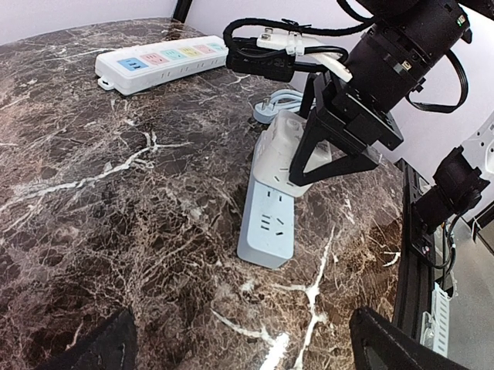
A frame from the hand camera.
Query: Compared to the shorter grey power strip at <268, 221>, does the white power strip at <133, 69> lie to the left or the right in this wrist-camera image?
Result: left
Query: Does the shorter grey power strip at <268, 221> measure narrower than 0.09 metres? True or false?
Result: True.
Query: To head to the shorter grey power strip at <268, 221>, should the white power strip at <133, 69> move down or up in the image?
Result: down
